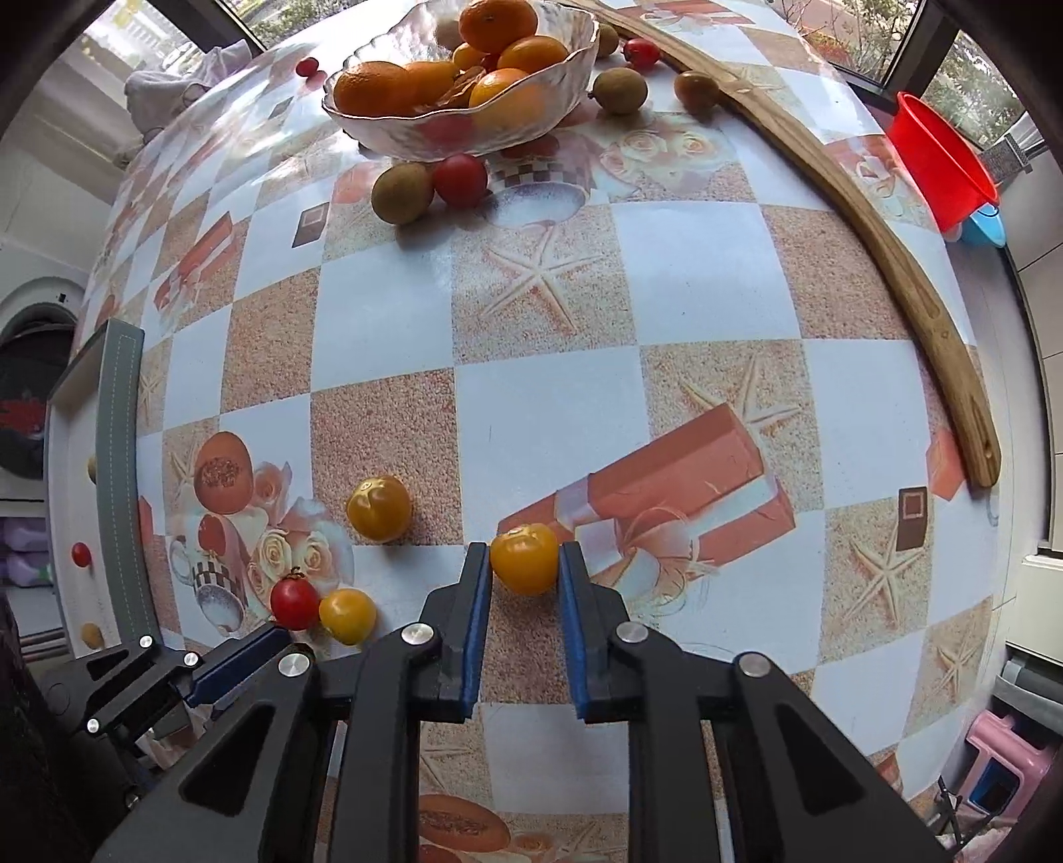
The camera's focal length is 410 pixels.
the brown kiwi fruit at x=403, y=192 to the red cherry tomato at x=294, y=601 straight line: 0.170 meters.
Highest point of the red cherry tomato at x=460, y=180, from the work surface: 0.019 meters.
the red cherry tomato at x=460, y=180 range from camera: 0.136 meters.
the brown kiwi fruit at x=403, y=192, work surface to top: 0.025 meters.
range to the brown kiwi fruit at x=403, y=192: 0.135 meters.
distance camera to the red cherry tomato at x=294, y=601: 0.138 meters.
